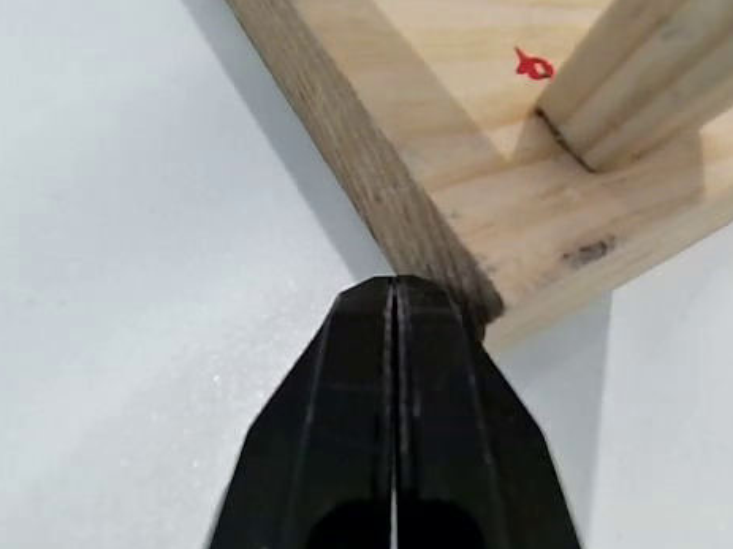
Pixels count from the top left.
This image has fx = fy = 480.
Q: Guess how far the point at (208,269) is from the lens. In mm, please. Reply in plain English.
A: The distance from the camera to the point at (208,269) is 110 millimeters.
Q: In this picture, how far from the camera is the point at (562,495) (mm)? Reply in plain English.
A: The distance from the camera to the point at (562,495) is 54 millimeters.
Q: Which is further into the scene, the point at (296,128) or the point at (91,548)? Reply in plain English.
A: Comparing how far the point at (296,128) and the point at (91,548) are from the camera, the farther is the point at (296,128).
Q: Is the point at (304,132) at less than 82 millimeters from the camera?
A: No
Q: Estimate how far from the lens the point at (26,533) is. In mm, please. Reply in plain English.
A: The depth of the point at (26,533) is 82 millimeters.
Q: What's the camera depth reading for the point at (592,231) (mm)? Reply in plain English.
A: The point at (592,231) appears at a camera distance of 87 millimeters.
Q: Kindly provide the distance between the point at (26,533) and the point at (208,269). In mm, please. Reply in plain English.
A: The real-world distance between the point at (26,533) and the point at (208,269) is approximately 56 millimeters.
